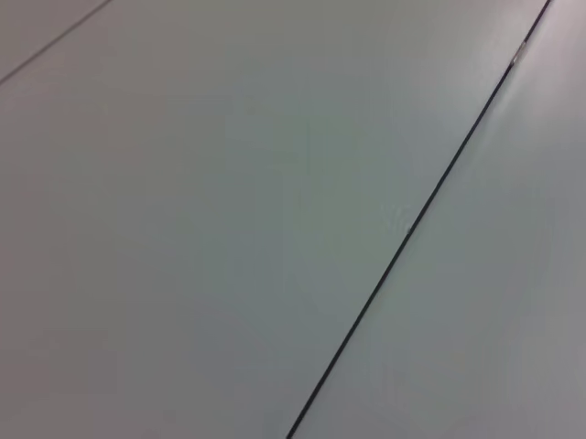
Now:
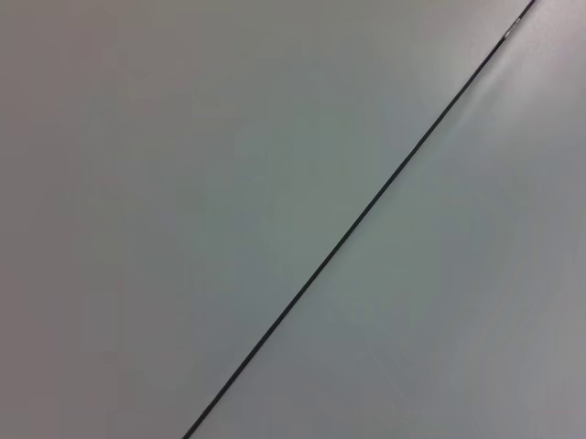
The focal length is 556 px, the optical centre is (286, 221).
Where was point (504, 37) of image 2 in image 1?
[512, 62]
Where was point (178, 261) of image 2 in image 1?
[223, 326]
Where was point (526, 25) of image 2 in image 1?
[531, 47]
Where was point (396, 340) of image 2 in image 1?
[444, 380]
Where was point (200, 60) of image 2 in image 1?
[221, 129]
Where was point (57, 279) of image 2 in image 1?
[113, 357]
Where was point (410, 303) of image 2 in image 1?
[454, 340]
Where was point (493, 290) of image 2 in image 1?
[535, 317]
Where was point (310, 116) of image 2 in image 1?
[332, 168]
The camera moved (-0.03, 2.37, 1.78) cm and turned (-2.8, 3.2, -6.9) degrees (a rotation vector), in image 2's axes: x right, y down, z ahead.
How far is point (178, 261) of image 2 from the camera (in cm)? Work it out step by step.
In image 1: (223, 326)
Lens distortion: small
Corrected for the turn = (223, 326) rotated by (2.8, -3.2, 6.9) degrees = (181, 289)
Disparity in y = 289 - 261 = 28 px
Pixels from centre = 289 - 221 = 68 px
Depth = (focal length * move down - pixels from centre * move ahead) / disparity = (556 * 2.37 - 68 * 1.78) / 28 = (1317.72 - 121.04) / 28 = 1196.68 / 28 = 42.7 cm
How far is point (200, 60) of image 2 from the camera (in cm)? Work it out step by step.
In image 1: (221, 129)
Lens distortion: small
Corrected for the turn = (221, 129) rotated by (2.8, -3.2, 6.9) degrees = (202, 91)
Disparity in y = 91 - 60 = 31 px
Pixels from centre = 91 - 221 = -130 px
Depth = (focal length * move down - pixels from centre * move ahead) / disparity = (556 * 2.37 - (-130) * 1.78) / 31 = (1317.72 - (-231.4)) / 31 = 1549.12 / 31 = 50.0 cm
